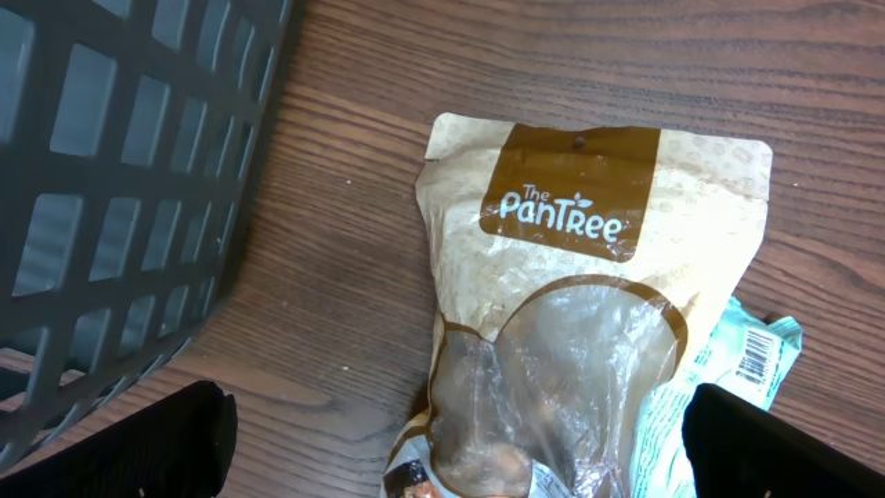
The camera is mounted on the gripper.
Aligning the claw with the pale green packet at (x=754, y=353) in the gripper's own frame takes 15.0 cm to the right and 6.7 cm down.
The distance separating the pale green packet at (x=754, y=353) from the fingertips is 19.3 cm.
